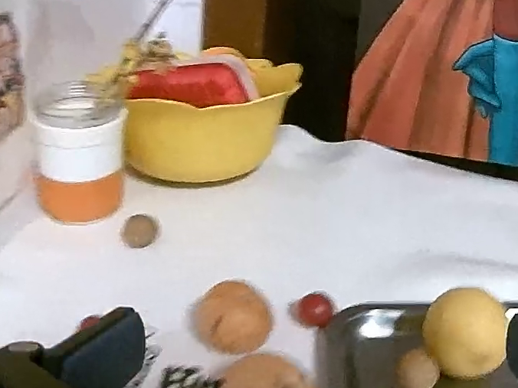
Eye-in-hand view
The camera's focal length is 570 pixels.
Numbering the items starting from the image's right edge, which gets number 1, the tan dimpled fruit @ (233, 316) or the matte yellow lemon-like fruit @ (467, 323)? the matte yellow lemon-like fruit
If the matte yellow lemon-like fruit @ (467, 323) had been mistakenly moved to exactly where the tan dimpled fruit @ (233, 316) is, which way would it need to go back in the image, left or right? right
